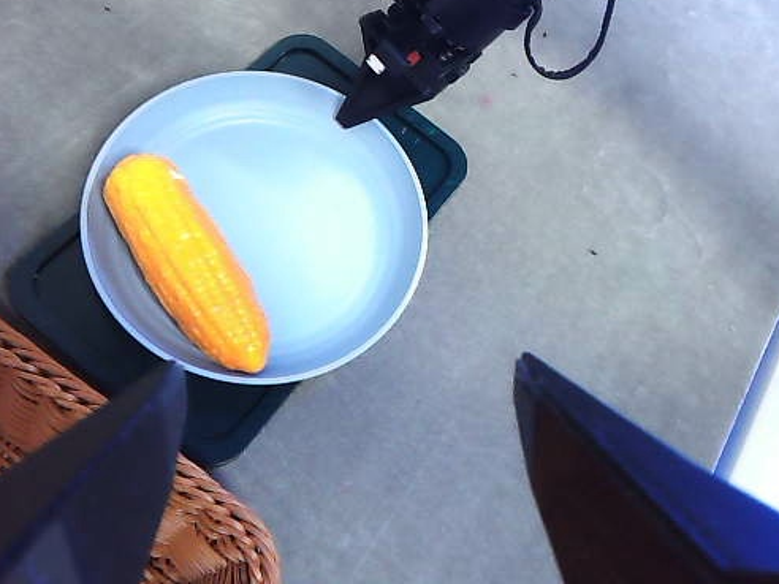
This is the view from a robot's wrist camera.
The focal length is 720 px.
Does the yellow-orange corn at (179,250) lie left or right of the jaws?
left

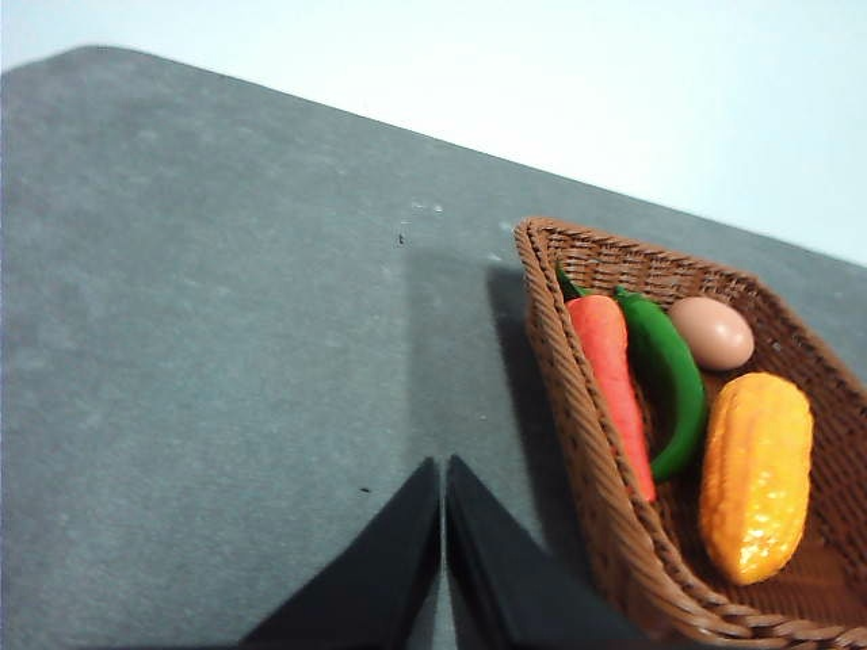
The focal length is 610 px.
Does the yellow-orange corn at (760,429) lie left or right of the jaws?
right

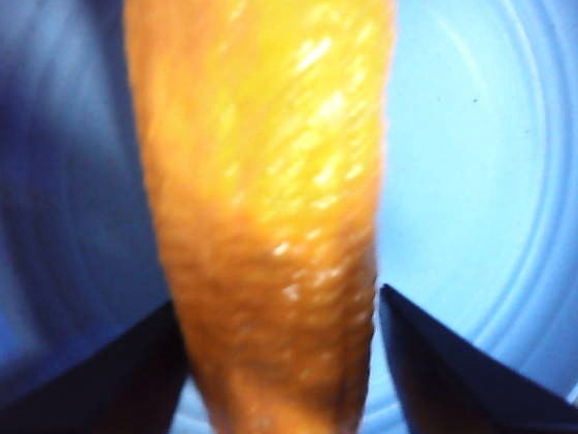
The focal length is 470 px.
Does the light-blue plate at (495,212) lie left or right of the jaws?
right

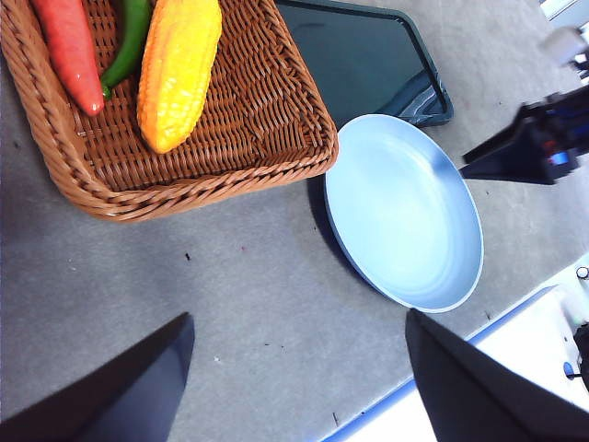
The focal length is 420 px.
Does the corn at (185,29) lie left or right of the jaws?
left

